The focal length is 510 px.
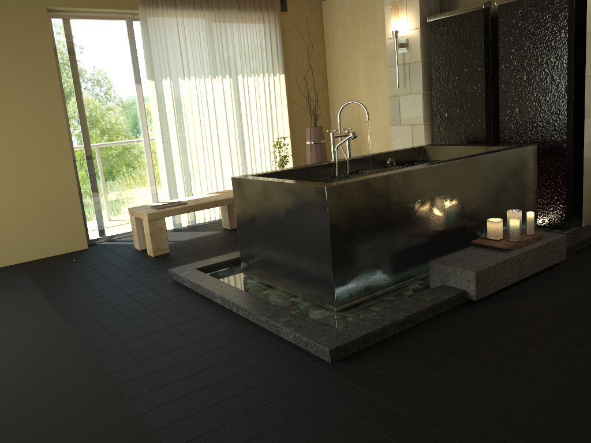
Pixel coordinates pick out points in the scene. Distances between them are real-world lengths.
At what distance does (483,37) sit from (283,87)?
2.55 metres

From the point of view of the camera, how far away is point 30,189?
15.8 ft

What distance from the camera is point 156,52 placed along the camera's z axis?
5.33 metres

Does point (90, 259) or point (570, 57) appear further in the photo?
point (90, 259)

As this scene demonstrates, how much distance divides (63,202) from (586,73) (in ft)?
15.4

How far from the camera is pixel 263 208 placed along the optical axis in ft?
11.0

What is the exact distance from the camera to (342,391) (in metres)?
2.14

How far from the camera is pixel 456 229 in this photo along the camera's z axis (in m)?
3.50

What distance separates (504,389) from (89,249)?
4.23 meters

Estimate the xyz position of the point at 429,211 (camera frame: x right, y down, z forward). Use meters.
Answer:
(0.86, -0.01, 3.31)

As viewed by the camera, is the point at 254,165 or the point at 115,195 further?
the point at 254,165

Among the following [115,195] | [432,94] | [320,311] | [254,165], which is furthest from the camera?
[254,165]

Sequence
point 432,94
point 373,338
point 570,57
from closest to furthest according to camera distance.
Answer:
point 373,338 < point 570,57 < point 432,94

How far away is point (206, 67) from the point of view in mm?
5659

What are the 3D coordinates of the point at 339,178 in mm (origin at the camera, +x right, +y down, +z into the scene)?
(331, -267, 3883)

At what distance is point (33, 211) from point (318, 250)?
324 centimetres

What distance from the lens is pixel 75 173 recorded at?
17.0 ft

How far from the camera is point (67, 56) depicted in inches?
198

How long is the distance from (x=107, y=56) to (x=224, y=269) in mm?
2760

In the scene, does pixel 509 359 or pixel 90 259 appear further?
pixel 90 259

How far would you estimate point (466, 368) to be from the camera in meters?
2.24

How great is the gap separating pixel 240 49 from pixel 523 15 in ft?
9.95

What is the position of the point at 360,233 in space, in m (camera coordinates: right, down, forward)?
(0.38, 0.11, 2.97)
